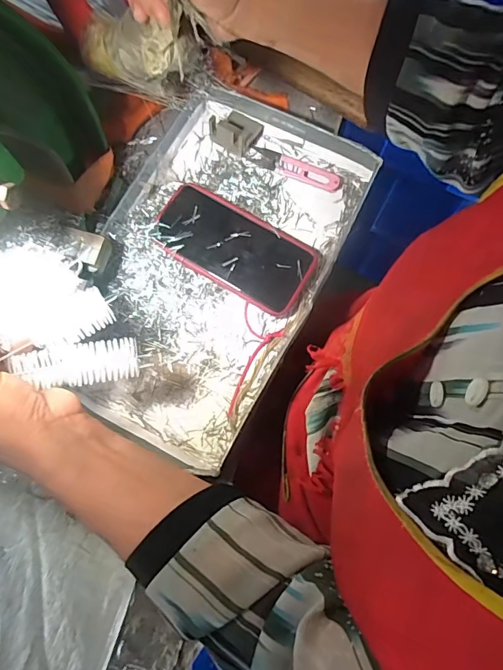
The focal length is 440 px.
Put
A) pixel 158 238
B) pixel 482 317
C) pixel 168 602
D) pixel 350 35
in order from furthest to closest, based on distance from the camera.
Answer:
pixel 158 238 → pixel 350 35 → pixel 168 602 → pixel 482 317

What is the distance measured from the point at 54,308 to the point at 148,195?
0.175 m

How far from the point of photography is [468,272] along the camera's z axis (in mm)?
233

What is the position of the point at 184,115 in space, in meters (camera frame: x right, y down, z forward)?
(-0.068, -0.225, 0.452)

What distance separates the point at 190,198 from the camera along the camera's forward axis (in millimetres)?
442

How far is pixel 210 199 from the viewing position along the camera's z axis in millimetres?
446

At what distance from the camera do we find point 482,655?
0.137 m

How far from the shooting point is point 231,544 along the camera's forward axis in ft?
0.891

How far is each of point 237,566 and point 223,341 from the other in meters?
0.213

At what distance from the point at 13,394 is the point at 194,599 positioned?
0.167 meters

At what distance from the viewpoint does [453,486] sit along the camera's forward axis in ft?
0.500

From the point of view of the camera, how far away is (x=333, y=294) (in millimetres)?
509

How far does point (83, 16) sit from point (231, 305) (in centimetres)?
26.6

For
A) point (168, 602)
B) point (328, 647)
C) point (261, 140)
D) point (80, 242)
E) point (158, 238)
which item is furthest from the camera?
point (261, 140)

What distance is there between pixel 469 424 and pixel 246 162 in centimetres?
38.2

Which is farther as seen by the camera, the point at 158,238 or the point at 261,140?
the point at 261,140

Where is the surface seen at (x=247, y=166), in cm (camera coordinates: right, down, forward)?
(-0.4, -18.2, 47.5)

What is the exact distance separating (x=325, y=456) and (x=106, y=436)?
6.22 inches

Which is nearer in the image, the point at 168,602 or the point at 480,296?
the point at 480,296

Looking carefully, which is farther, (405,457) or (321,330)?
(321,330)

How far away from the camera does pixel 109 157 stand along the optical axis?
0.439 m

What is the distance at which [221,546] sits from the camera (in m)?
0.269

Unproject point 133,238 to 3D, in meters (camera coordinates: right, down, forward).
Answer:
(-0.116, -0.095, 0.434)
